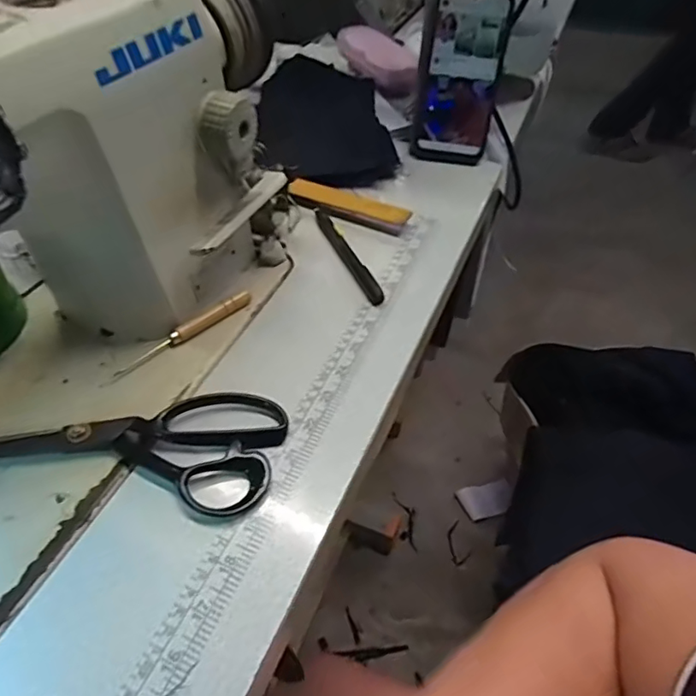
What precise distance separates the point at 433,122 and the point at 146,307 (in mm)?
369

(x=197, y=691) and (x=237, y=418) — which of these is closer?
(x=197, y=691)

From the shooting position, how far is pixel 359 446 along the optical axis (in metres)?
0.349

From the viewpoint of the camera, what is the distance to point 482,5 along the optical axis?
0.528 meters

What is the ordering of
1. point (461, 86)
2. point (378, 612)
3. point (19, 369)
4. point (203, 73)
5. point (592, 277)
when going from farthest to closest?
point (592, 277) > point (378, 612) > point (461, 86) > point (19, 369) > point (203, 73)

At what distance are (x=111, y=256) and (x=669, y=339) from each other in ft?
5.671

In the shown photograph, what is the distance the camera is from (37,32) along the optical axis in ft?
0.827

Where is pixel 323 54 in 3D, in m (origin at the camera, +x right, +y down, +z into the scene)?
(-0.036, -0.433, 0.799)

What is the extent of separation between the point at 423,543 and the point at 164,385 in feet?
2.761

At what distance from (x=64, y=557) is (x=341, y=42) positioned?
2.392 feet

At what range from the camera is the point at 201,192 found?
0.376 meters

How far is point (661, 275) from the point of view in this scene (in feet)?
5.360

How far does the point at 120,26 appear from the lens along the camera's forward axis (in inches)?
11.24

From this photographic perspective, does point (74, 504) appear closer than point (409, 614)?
Yes

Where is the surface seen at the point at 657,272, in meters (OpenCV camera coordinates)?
(0.934, -0.229, 1.636)

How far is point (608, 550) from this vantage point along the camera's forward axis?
0.268 metres

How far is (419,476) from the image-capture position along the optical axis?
116.6cm

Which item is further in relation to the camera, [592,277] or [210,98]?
[592,277]

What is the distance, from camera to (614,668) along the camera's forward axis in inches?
8.80

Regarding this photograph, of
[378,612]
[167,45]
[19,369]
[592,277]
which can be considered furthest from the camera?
[592,277]

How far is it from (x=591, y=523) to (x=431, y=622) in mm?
444

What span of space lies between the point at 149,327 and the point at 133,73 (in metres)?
0.170

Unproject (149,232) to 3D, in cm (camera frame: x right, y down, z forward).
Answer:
(-12.5, -7.3, 34.0)
